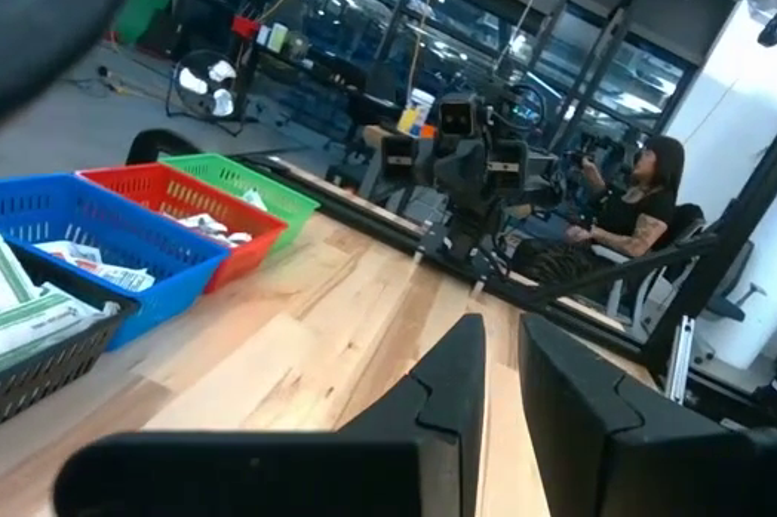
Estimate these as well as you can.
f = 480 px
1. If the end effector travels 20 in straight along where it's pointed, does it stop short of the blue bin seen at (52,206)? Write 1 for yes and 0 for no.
0
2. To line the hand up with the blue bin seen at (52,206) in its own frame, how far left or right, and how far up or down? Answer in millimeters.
Left by 340 mm, then down by 39 mm.
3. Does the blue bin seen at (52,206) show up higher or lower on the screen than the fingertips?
Higher.
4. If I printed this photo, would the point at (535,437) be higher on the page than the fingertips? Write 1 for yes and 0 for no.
0.
